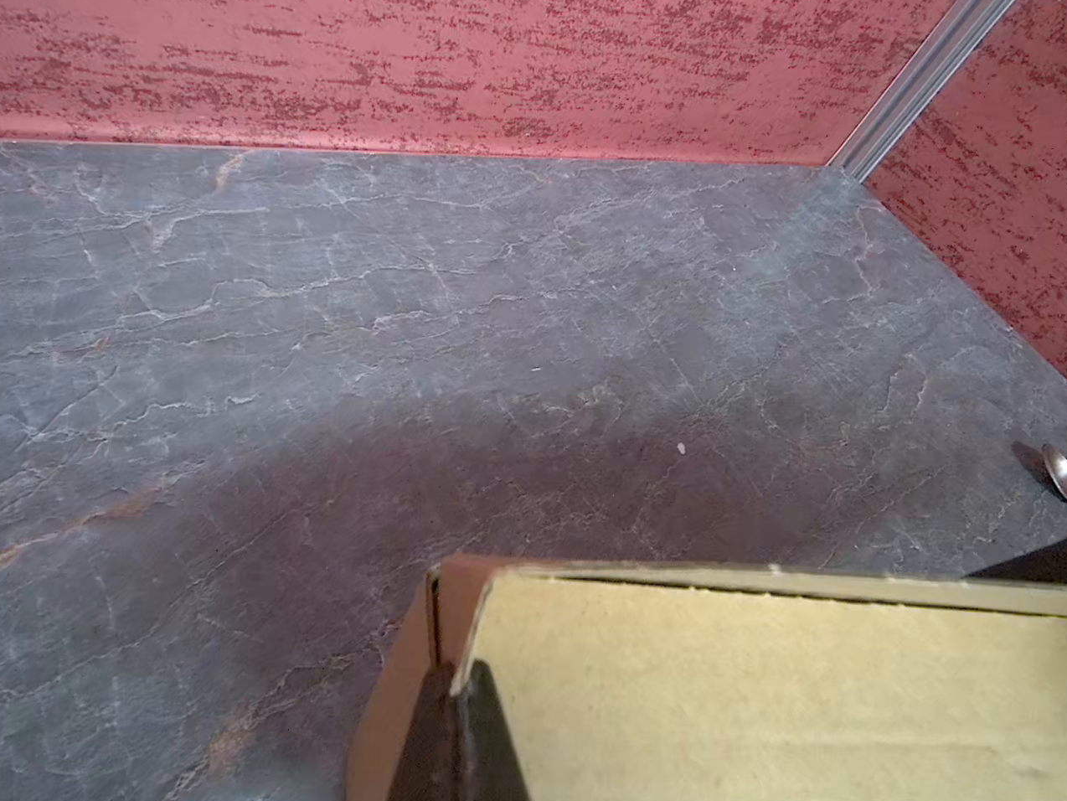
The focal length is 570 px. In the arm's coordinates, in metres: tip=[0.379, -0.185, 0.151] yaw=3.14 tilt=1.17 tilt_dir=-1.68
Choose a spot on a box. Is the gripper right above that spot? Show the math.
Box: pixel (755, 725)
Where the gripper would land: (353, 796)
Gap right in the picture ≈ 0.063 m
Gap up in the picture ≈ -0.001 m
Picture right, in the arm's axes = (cos(yaw), sin(yaw)) = (cos(3.14), sin(3.14)) = (-1.000, 0.002)
Picture up, in the arm's axes = (-sin(yaw), cos(yaw)) = (-0.002, -1.000)
Move = gap right × picture right + gap up × picture up = 0.063 × (-1.000, 0.002) + (-0.001) × (-0.002, -1.000) = (-0.063, 0.001) m
Target = tip + move = (0.379, -0.185) + (-0.063, 0.001) = (0.316, -0.184) m
Length of the move = √((-0.063)² + 0.001²) = 0.063 m
Lined up (within 0.02 m)? 0.063 ≥ 0.02, so no
